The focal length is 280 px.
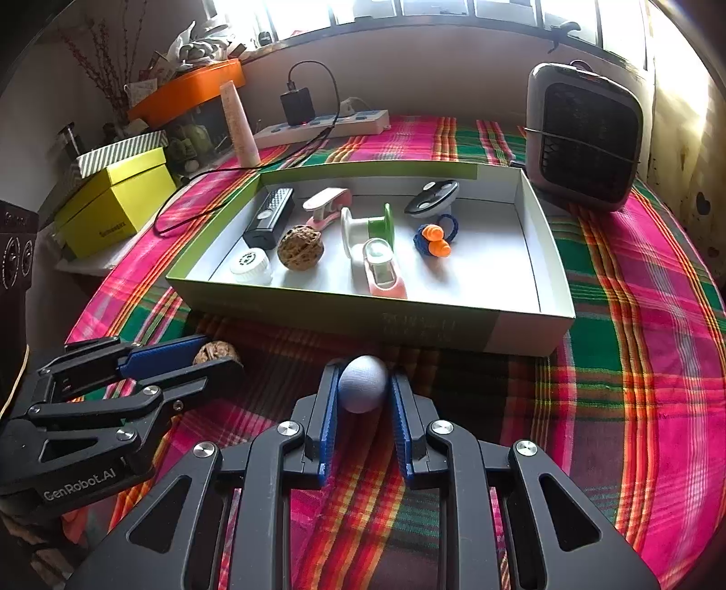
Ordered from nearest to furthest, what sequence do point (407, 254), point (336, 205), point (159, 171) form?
1. point (407, 254)
2. point (336, 205)
3. point (159, 171)

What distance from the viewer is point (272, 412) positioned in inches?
5.07

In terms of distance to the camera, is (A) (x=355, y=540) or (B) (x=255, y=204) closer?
(A) (x=355, y=540)

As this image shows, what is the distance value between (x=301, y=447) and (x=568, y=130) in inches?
11.00

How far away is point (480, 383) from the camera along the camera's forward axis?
0.395 feet

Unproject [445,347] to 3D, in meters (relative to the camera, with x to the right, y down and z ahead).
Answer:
(0.042, 0.021, 0.134)

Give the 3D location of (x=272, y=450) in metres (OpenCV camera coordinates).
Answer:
(-0.025, 0.041, 0.068)

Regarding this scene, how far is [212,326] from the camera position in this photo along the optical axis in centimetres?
17.2

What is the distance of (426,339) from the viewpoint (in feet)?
0.435

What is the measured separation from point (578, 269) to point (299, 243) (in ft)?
0.634

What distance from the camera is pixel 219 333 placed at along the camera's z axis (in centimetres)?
16.7

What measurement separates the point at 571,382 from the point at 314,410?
0.407ft

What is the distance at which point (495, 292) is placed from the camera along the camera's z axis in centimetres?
15.0

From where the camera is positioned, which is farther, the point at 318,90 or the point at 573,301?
the point at 318,90

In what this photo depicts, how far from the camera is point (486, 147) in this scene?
29.6cm

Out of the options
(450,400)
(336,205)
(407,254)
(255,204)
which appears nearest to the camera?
(450,400)

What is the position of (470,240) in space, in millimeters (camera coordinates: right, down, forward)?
(76, -45, 181)

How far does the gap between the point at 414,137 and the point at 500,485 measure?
405 mm

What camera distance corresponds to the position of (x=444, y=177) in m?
0.204

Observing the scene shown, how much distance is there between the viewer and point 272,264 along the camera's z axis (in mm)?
198

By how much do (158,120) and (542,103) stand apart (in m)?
0.646

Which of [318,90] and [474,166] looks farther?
[318,90]

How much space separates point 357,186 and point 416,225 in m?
0.071
